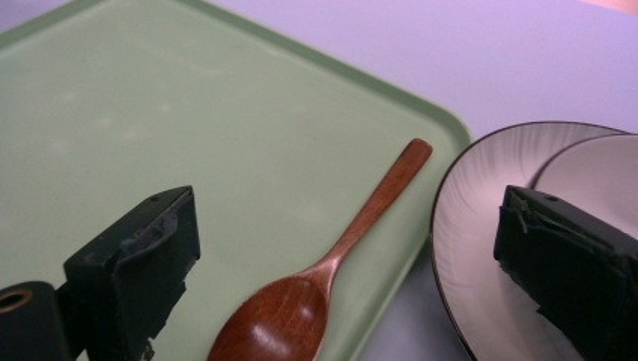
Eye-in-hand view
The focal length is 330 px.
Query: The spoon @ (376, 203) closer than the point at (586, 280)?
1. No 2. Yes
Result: 1
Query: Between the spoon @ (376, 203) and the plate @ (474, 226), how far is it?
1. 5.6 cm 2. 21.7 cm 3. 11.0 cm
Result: 1
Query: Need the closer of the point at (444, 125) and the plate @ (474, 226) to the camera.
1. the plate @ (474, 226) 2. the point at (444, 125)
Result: 1
